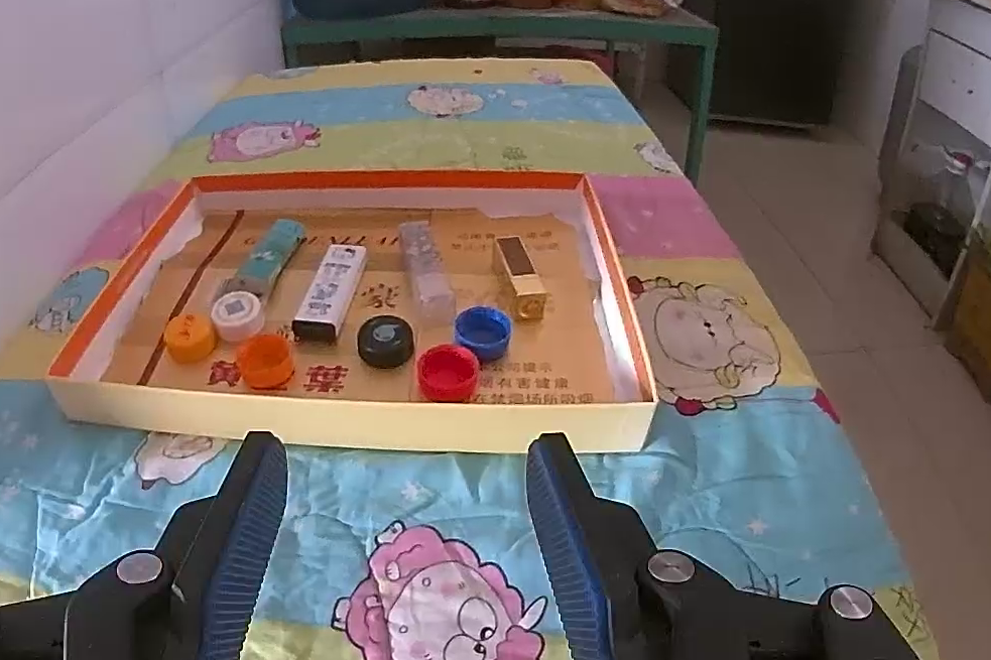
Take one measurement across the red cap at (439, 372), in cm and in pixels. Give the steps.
True span ≈ 3.1 cm
Opposite edges: (416, 372), (478, 372)
Span in pixels = 478 − 416 = 62 px
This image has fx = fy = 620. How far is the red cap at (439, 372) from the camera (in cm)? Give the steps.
Distance from the camera = focal length × true span / span in pixels = 620 × 3.1 / 62 = 31.0 cm
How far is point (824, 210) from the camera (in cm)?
147.9
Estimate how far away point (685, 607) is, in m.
0.066
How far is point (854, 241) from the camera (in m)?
1.346
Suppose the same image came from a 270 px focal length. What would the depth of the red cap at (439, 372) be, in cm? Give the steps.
Distance from the camera = focal length × true span / span in pixels = 270 × 3.1 / 62 = 13.5 cm
